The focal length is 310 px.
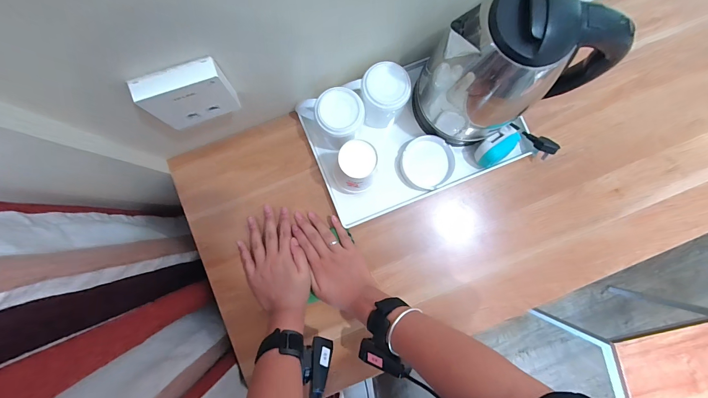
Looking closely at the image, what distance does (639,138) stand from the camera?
526mm

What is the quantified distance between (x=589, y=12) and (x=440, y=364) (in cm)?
37.9

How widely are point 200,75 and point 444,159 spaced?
366 millimetres

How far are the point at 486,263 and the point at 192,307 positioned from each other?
0.469 m

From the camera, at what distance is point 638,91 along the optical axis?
54.9 cm

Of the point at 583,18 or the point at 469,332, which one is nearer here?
the point at 583,18

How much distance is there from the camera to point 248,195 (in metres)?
0.498

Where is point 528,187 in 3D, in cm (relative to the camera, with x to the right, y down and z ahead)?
(29.6, -2.0, 51.9)

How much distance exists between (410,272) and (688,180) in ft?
1.679

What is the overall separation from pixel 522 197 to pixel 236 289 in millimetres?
495

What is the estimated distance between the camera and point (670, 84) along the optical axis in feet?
1.834

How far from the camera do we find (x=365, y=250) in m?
0.508

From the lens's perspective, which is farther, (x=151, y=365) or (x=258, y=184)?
(x=258, y=184)

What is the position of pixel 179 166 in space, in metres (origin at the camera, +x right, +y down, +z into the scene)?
(-0.275, -0.051, 0.483)

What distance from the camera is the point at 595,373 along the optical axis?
1.229 metres

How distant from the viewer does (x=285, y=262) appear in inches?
17.92

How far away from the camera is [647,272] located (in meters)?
1.203

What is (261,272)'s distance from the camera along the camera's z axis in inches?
18.01

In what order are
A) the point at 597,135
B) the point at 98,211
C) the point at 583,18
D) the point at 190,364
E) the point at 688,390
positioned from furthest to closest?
1. the point at 688,390
2. the point at 597,135
3. the point at 98,211
4. the point at 190,364
5. the point at 583,18

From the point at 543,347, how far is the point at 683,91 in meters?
1.045

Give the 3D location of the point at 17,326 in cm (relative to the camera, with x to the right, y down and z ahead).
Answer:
(-29.1, 11.1, 26.5)

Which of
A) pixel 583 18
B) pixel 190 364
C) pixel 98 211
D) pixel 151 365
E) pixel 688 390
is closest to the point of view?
pixel 583 18

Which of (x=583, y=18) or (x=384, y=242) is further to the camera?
(x=384, y=242)
